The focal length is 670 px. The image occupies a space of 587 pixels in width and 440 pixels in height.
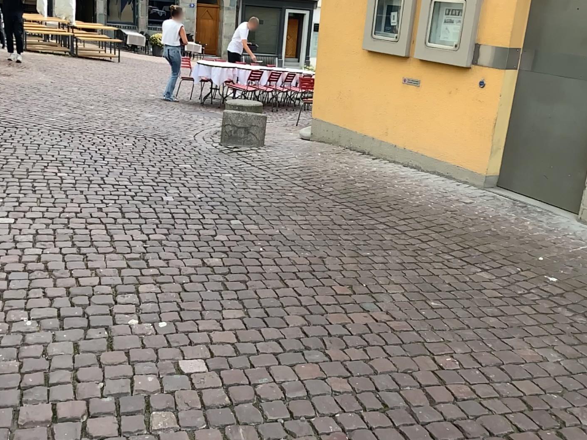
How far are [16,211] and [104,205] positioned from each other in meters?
0.57

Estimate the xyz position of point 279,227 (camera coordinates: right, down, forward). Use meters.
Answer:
(-0.09, 0.05, 4.52)

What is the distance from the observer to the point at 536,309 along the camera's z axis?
11.6 ft

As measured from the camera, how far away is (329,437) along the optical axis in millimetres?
2249

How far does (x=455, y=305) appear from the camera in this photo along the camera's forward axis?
137 inches

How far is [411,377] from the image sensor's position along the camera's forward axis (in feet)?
8.84

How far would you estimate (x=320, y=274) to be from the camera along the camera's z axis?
3730 millimetres

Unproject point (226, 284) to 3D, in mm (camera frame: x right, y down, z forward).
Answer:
(-345, 328, 3439)

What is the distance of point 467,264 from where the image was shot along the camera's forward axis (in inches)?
162

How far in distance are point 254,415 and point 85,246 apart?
1832mm

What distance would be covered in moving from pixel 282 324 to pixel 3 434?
4.26 feet

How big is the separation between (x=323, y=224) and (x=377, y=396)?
2273mm

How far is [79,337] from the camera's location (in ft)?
8.89

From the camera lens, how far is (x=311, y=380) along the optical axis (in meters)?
2.58

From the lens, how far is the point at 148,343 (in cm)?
272

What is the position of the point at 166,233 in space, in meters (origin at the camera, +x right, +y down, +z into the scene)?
(-0.78, 0.09, 4.11)
